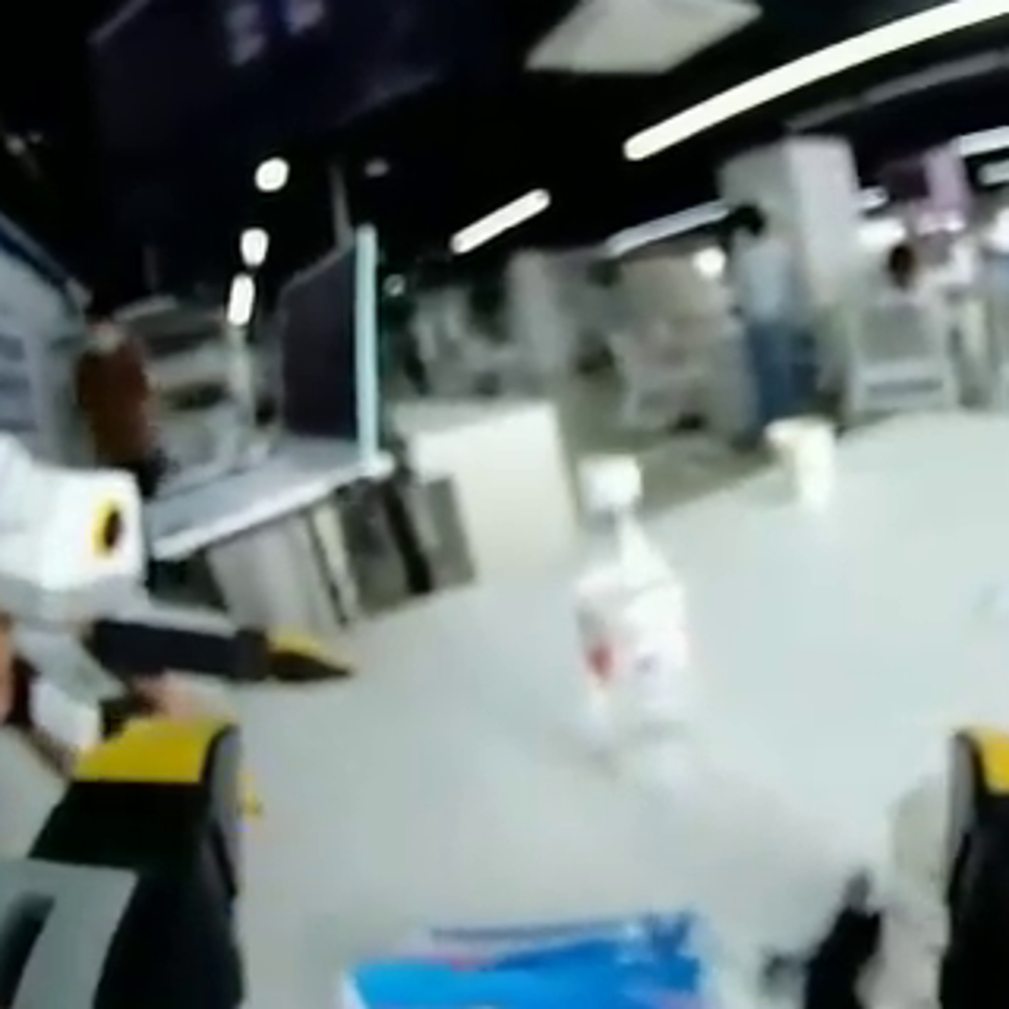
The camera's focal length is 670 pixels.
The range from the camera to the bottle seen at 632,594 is 326 mm.
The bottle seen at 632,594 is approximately 55 mm in width.
